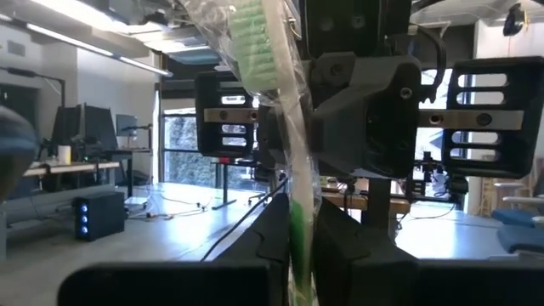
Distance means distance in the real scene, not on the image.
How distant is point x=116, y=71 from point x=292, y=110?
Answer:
18.7 ft
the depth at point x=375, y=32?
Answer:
0.5 ft
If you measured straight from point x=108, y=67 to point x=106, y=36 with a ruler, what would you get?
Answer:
1.7 ft
